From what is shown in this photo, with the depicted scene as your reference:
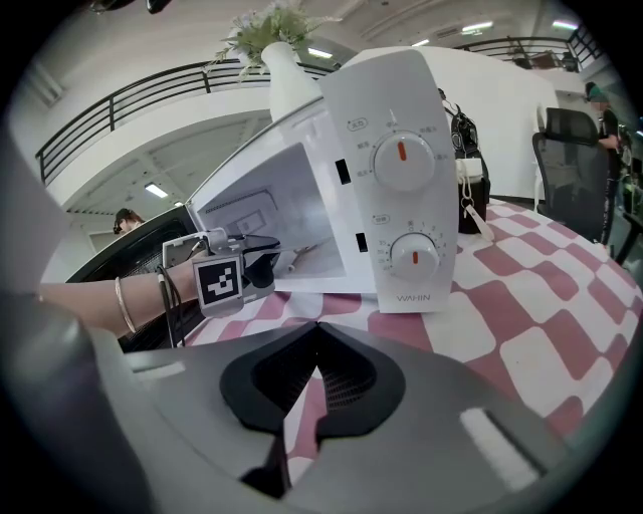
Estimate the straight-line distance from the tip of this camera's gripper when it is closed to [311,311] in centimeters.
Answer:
14.0

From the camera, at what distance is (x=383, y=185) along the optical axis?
100 millimetres

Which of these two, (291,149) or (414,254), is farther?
(291,149)

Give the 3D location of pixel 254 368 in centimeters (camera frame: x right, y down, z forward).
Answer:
(-2.9, 5.1, 5.4)

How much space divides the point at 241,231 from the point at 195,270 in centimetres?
29.3

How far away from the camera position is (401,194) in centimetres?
9.8

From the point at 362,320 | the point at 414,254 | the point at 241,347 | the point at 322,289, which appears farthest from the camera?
the point at 322,289

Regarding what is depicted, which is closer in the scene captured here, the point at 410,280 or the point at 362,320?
the point at 410,280

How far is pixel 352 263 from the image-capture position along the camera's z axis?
18.4cm

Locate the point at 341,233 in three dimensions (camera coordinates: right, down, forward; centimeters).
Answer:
(2.2, -2.1, 16.8)

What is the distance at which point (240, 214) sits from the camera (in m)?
0.384

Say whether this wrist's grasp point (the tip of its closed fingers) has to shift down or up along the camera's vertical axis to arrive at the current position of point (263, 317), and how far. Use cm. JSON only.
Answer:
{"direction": "down", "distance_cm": 6.9}

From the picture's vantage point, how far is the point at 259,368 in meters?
0.056

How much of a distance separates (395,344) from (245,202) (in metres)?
0.448

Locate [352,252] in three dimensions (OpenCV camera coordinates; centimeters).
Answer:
(3.6, 0.0, 17.6)

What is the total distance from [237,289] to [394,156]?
0.195 metres

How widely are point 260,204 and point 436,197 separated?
0.458 metres

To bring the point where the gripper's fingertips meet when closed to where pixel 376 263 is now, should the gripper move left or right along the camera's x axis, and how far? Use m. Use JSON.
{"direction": "right", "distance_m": 0.058}

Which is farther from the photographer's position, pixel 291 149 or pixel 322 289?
pixel 322 289

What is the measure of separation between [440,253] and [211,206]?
39.2 centimetres

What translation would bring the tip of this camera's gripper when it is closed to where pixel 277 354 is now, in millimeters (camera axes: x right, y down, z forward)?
(-15, -1, -40)

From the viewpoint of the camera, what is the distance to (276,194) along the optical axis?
1.517 ft

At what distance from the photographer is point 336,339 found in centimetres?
8.3

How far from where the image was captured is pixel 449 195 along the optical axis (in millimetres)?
84

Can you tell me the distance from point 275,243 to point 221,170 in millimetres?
149

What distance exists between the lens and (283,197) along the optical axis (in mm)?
464

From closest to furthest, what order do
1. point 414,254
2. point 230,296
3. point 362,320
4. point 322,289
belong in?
1. point 414,254
2. point 230,296
3. point 362,320
4. point 322,289
